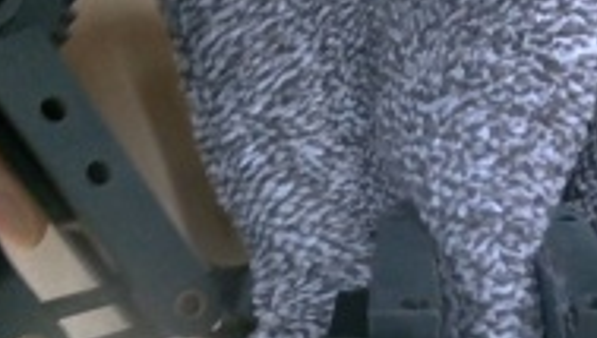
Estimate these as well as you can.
Ranking point (124, 52) and point (311, 143) by depth, the farther comes out as point (124, 52).
Ranking point (478, 279) and point (140, 232) by depth, the farther comes out as point (140, 232).
Going straight from point (263, 71) to point (140, 232) covers 1 inch.
Seen from the camera, point (345, 203) lies at a depth of 4 inches.
Point (585, 74) is at a depth of 3 inches.
Going straight from point (124, 52) to point (478, 279) covers 5 inches.
